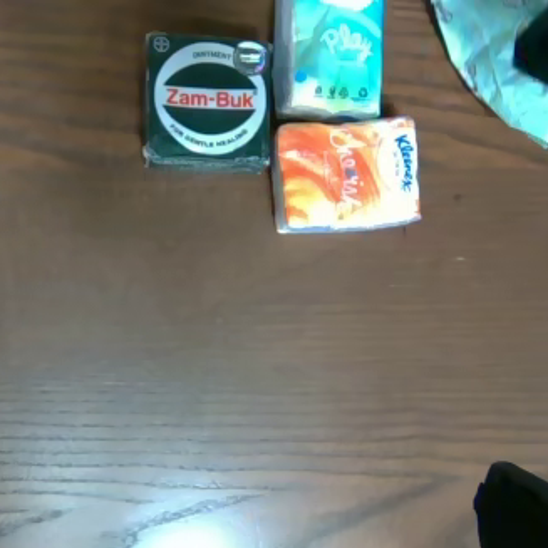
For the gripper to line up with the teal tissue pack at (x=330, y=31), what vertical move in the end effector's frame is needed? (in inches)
up by 3.0
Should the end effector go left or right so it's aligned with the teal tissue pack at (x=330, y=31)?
right
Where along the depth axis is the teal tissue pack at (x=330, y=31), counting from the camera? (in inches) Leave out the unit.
10.5
